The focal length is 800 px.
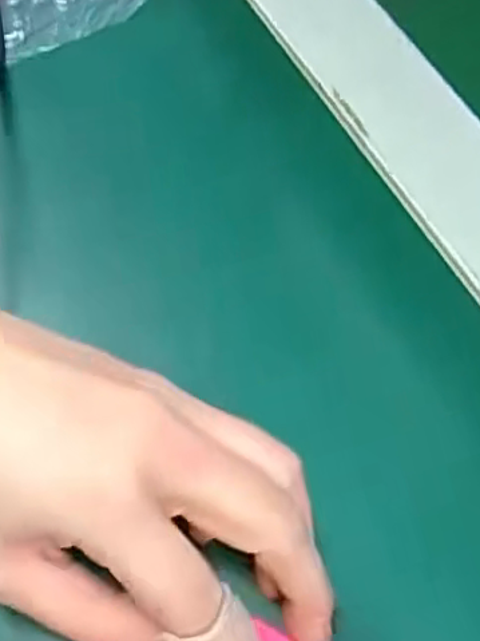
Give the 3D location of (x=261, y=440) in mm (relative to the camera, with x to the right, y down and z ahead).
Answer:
(6, 34, 225)

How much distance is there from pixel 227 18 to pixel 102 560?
25.2 centimetres

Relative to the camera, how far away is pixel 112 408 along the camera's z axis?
0.209 metres

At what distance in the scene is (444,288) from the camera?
422mm

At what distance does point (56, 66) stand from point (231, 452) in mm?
209

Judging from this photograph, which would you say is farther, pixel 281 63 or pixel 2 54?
pixel 281 63

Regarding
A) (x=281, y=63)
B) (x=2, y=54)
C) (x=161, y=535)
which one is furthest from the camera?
(x=281, y=63)

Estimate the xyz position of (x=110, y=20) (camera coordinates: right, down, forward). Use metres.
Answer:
(-0.056, -0.129, 0.349)

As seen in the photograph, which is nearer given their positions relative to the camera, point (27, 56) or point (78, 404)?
point (78, 404)

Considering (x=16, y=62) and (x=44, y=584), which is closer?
(x=44, y=584)

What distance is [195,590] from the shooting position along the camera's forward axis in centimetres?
20.1

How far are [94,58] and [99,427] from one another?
20.2cm

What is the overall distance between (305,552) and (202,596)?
0.100 feet

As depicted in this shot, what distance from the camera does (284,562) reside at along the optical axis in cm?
21.2

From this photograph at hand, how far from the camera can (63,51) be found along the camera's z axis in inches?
13.52

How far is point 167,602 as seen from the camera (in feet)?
0.648

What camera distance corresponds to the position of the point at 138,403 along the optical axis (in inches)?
8.26

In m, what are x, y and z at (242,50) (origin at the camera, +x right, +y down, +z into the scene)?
(0.001, -0.123, 0.367)

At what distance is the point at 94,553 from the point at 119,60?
23.3 centimetres

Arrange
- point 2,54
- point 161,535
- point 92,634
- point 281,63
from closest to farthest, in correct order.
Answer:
point 161,535, point 92,634, point 2,54, point 281,63

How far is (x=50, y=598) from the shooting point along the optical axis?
8.43 inches

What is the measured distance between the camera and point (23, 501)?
20.1cm

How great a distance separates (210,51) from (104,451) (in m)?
0.222
